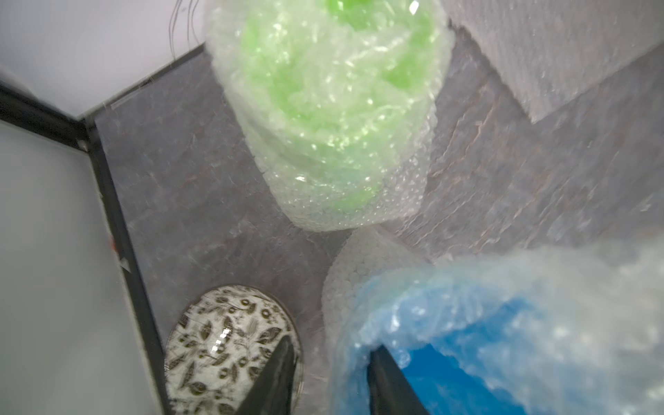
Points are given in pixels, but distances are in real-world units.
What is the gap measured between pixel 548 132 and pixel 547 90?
0.143ft

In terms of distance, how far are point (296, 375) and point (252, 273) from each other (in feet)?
0.338

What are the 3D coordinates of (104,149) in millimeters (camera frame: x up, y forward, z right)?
(74, 309, -302)

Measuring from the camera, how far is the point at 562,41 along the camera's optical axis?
252 millimetres

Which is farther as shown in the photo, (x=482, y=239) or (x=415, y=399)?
(x=482, y=239)

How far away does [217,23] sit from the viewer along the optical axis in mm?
89

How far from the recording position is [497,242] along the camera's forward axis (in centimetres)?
23.0

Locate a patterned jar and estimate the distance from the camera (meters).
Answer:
[230, 341], 0.201 meters

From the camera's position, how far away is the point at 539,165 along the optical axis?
0.236m

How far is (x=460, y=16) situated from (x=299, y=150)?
0.313m

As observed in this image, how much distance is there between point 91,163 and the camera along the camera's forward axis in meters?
0.309

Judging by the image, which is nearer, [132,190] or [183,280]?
[183,280]

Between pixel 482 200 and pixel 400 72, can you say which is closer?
pixel 400 72

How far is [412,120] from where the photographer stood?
0.085 m

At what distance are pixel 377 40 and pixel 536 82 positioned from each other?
0.273 m

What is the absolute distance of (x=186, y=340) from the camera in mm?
204

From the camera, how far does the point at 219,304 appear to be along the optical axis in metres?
0.207

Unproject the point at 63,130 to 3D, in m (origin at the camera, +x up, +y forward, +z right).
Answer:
(0.095, 0.302, -0.347)
